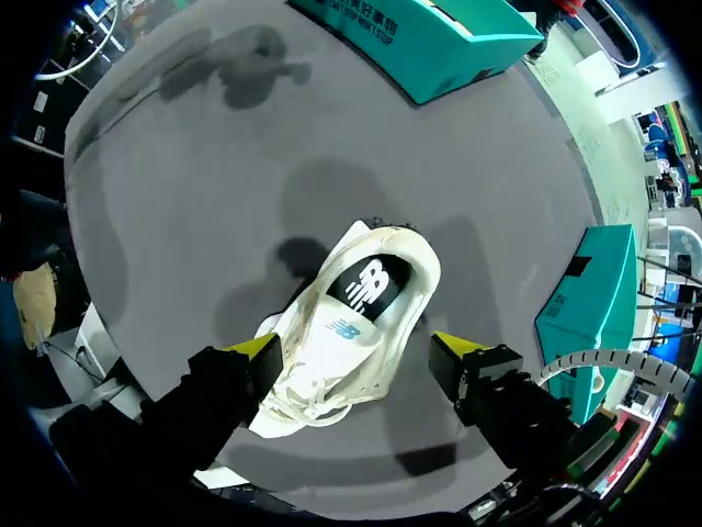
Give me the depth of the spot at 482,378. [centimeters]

That's 6.3 cm.

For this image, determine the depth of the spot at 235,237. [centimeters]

24.1 cm from the camera.

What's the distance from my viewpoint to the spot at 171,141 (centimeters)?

Somewhere near 22.0 cm.

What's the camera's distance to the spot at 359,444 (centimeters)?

About 26.8 cm from the camera.

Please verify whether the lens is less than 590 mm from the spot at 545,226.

yes

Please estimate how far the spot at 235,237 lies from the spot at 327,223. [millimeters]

109 mm or so.

